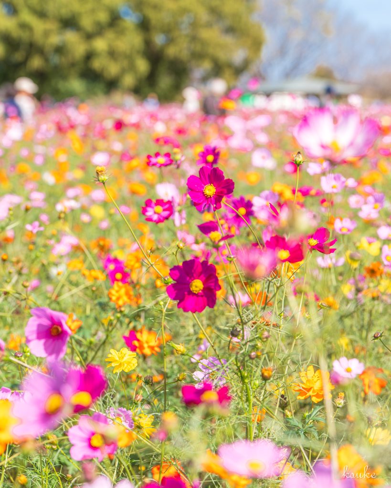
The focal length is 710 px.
What depth does the camera see the yellow cosmos flower at pixel x=121, y=360 at (centimeters)? Format: JSON
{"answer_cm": 87.2}
Tell me how far into the scene the surface at x=193, y=341 sits, measured from the camera. In centimeters, please. Format: JSON
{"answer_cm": 110.6}
Is the orange cosmos flower at pixel x=311, y=385 less than 200 cm out from the lens? Format: JSON
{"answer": true}
Tell me: the surface at x=357, y=128 or the surface at x=218, y=329, which is nearer the camera? Format: JSON
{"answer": "surface at x=357, y=128"}
I'd like the distance from the camera to the cosmos flower at pixel x=336, y=135. In centimeters, please. Format: JSON
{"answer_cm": 75.6}
What distance separates the orange cosmos flower at pixel x=311, y=385 from the yellow cosmos flower at pixel x=121, y=360 (centimeters)? Format: JSON
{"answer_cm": 23.9}
Depth of the surface at x=211, y=295 from the viewer (centimeters)? Format: JSON
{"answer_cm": 87.3}
Quick check: how far is the cosmos flower at pixel x=336, y=135 from the surface at x=218, y=329 (centimeters)? Format: JSON
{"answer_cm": 48.0}
